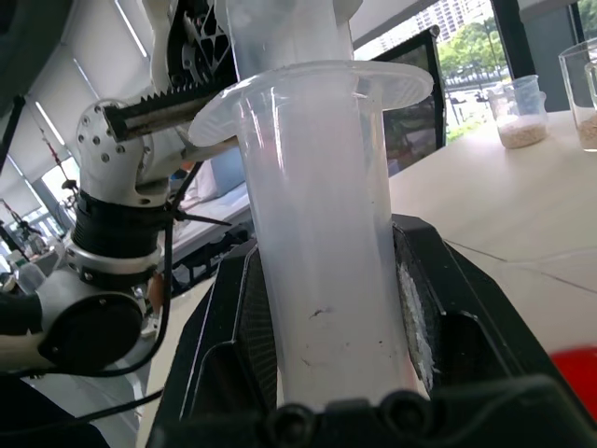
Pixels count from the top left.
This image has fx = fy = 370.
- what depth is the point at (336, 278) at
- Its depth is about 3.1in.
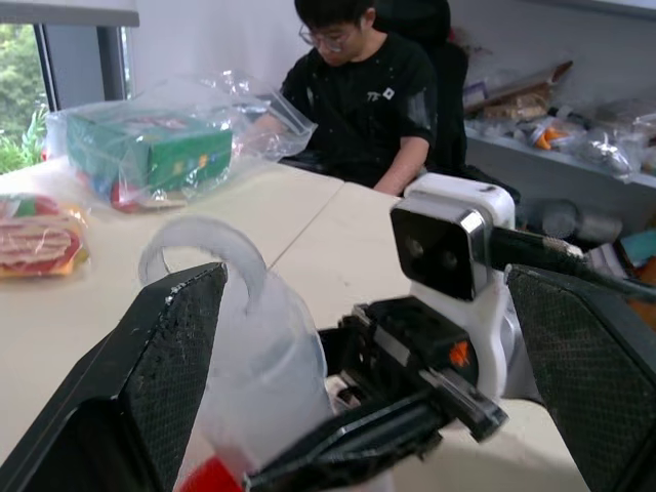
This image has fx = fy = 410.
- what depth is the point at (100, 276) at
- Its depth is about 15.1in.
